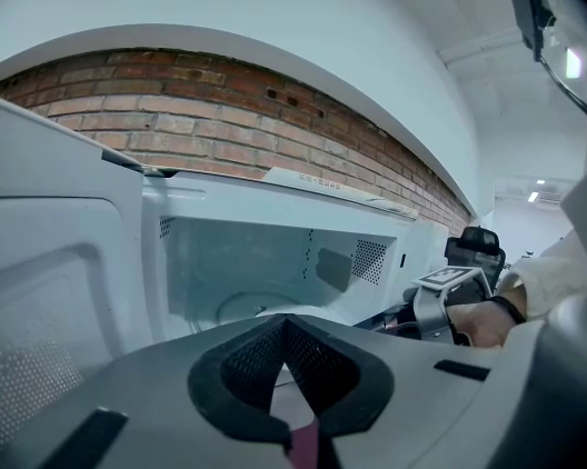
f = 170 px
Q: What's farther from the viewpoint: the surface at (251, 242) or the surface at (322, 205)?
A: the surface at (251, 242)
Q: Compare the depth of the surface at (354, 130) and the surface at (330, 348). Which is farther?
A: the surface at (354, 130)
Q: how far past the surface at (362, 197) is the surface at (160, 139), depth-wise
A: 151mm
